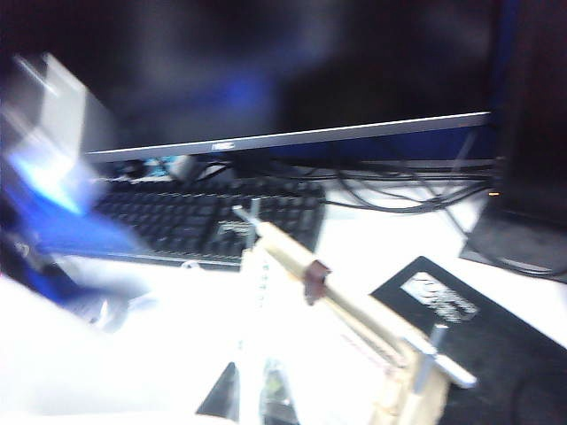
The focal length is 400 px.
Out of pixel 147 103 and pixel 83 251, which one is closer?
pixel 147 103

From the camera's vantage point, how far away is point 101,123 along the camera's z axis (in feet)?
1.634

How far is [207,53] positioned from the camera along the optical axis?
427mm

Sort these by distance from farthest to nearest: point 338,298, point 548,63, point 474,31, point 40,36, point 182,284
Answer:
point 182,284, point 40,36, point 474,31, point 548,63, point 338,298

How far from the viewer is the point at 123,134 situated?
0.507 meters

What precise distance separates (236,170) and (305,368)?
1.216 ft

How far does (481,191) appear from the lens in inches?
22.33

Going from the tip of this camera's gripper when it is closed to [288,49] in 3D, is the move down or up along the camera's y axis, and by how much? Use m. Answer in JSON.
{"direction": "up", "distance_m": 0.205}

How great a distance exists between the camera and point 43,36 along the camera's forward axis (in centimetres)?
42.7

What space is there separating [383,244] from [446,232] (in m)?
0.084

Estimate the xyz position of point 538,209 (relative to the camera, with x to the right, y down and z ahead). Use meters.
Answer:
(0.289, -0.002, 0.469)

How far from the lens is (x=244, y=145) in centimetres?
50.3

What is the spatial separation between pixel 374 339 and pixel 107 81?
395 millimetres

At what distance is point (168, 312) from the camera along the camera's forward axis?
496 millimetres

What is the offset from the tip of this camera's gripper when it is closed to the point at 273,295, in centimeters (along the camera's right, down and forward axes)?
(-0.5, 4.1, 27.7)

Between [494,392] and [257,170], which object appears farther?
[257,170]

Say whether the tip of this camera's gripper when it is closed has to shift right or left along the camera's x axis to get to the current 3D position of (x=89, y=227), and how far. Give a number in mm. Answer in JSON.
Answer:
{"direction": "left", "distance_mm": 125}

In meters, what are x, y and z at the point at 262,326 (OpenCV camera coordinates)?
(-0.026, 0.113, 0.397)

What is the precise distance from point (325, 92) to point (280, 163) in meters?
0.244

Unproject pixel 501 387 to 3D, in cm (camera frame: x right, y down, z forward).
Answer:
(19.5, 16.1, 37.0)

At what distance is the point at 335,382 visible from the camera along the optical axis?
12.77 inches

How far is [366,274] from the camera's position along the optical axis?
49.5cm

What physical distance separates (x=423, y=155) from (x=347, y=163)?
4.63 inches

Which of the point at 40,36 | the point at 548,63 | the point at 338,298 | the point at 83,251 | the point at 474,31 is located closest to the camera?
the point at 338,298

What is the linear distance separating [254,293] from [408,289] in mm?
187

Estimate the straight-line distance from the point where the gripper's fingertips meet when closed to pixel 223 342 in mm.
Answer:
380

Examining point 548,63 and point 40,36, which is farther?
point 40,36
